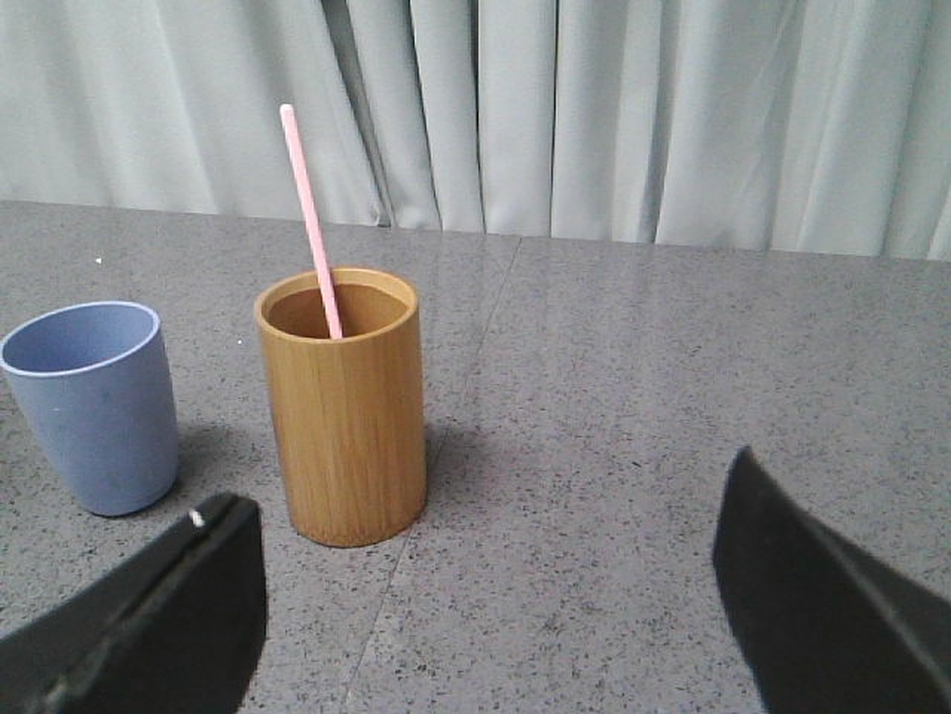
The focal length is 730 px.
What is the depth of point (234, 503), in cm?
10.7
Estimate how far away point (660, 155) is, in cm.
72.8
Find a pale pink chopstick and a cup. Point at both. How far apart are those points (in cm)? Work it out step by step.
Pale pink chopstick: at (311, 217), depth ≈ 38.5 cm
Cup: at (92, 403), depth ≈ 37.1 cm
Difference across the image ≈ 14.3 cm
Depth difference = 38.5 - 37.1 = 1.4 cm
Distance = √(difference across the image² + depth difference²) = √(14.3² + 1.4²) = 14.4 cm
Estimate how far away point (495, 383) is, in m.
0.54
